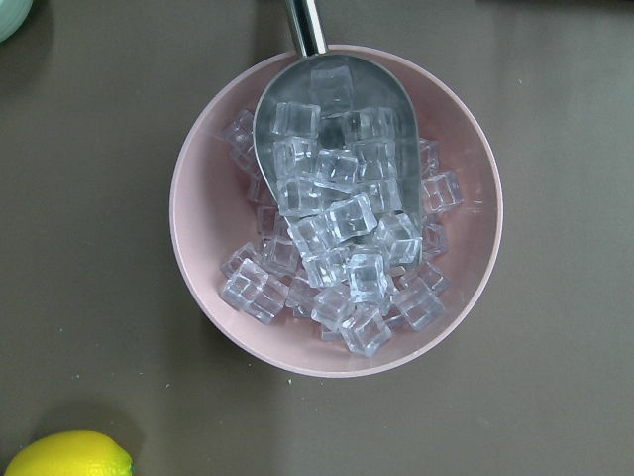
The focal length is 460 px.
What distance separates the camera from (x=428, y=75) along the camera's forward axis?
0.277 metres

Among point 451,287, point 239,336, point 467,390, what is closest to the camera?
point 239,336

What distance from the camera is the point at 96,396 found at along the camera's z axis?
0.369m

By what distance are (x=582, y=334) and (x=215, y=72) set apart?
1.196 feet

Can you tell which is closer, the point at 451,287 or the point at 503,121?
the point at 451,287

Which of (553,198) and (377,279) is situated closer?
(377,279)

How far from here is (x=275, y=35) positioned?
377mm

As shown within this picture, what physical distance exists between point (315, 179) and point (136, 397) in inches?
9.22

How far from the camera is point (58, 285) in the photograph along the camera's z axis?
1.221ft

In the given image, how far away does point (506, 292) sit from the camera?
36.7 cm

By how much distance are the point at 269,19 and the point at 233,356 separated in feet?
0.908

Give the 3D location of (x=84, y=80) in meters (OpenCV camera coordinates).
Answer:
(-0.193, -0.128, 0.377)

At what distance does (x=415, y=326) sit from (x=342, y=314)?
48mm

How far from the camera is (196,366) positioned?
36.9 centimetres

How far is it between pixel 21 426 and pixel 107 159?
0.747 feet

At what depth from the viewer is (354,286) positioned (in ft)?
0.931

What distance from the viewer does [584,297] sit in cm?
36.6

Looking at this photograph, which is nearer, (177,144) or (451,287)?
(451,287)

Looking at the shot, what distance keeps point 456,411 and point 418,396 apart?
0.032 meters

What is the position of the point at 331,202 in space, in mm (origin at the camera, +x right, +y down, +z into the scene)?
(8, -21, 284)

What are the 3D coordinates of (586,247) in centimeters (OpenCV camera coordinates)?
(21.6, 0.9, 36.7)

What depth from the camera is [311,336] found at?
0.318 m

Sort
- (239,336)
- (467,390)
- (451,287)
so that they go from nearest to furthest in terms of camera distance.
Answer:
(239,336) < (451,287) < (467,390)
